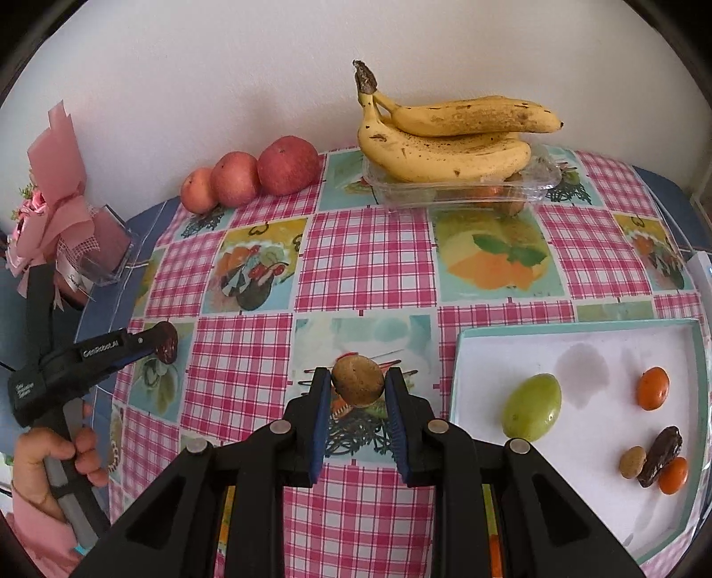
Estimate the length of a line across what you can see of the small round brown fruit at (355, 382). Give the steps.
Actual span ≈ 2.2 cm
Endpoints: (345, 403), (368, 358)
Span in the image = √((368 − 345)² + (403 − 358)²) = 51 px
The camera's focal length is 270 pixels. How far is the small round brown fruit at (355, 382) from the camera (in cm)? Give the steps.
Distance from the camera = focal length × actual span ÷ span in the image = 270 × 2.2 ÷ 51 = 11.6 cm
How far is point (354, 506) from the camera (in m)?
0.158
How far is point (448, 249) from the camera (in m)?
0.223
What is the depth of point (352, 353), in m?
0.209
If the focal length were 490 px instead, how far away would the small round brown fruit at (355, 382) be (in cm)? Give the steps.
Distance from the camera = focal length × actual span ÷ span in the image = 490 × 2.2 ÷ 51 = 21.1 cm
